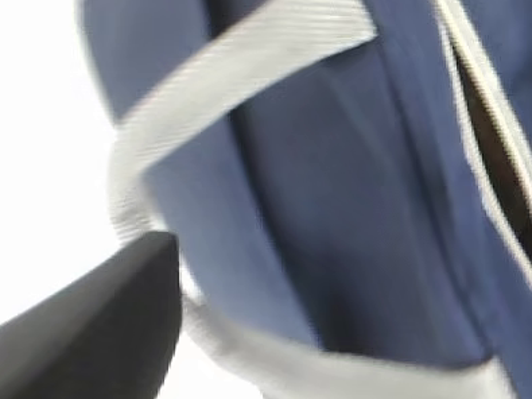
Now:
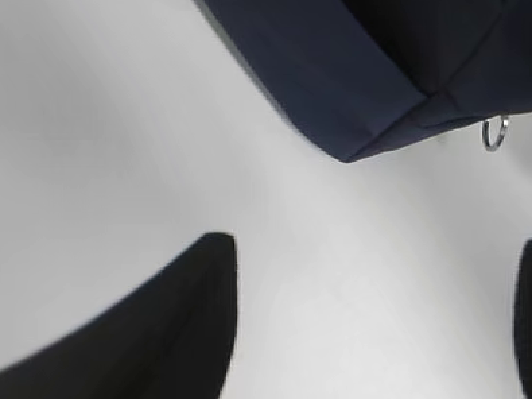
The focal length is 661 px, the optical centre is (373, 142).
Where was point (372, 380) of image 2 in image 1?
out of view
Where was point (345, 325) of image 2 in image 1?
out of view
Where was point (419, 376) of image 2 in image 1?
out of view
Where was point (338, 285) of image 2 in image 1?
out of view
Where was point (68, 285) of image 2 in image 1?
out of view
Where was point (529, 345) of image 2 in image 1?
on the gripper
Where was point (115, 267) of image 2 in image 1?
out of view
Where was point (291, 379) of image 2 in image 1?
out of view
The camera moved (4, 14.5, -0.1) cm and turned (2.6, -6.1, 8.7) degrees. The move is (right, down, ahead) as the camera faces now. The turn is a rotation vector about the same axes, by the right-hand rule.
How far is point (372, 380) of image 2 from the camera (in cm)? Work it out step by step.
Match in image 1: out of view, so can't triangulate
Depth ≈ 29.1 cm
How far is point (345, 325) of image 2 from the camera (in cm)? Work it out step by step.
Match in image 1: out of view, so can't triangulate
Depth ≈ 28.8 cm
